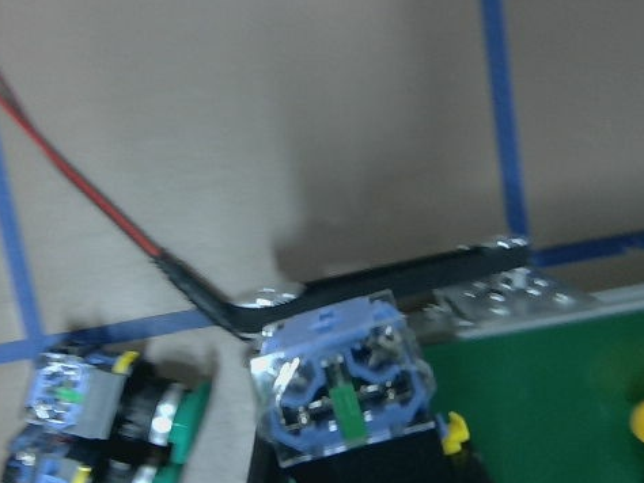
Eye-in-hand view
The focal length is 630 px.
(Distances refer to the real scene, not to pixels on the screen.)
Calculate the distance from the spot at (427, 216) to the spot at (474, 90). 0.063 metres.
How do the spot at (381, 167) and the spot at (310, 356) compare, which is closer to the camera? The spot at (310, 356).
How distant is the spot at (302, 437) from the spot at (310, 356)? 0.017 metres.
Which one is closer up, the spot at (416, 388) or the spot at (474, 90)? The spot at (416, 388).
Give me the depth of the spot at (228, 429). 0.321 metres.
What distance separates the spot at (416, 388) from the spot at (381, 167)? 0.177 metres.
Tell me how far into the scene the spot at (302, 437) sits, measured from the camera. 0.135 metres.
